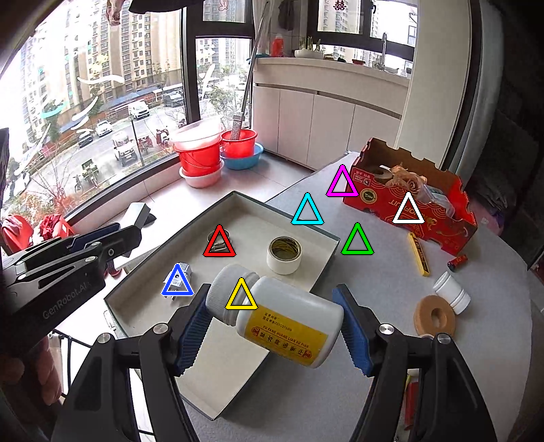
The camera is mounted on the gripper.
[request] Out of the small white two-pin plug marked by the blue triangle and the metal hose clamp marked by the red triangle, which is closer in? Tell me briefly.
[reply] The small white two-pin plug, I think.
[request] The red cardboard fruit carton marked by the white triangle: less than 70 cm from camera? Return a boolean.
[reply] true
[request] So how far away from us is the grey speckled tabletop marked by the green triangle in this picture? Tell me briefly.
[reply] Approximately 34.7 cm.
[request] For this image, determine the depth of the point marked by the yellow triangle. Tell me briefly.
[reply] 8.8 cm or so.
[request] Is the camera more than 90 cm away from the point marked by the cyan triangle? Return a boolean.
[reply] false
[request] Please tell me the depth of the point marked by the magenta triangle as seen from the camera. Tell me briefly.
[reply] Approximately 47.8 cm.
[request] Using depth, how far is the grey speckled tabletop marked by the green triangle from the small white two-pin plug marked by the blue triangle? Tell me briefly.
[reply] Around 29.4 cm, point to point.
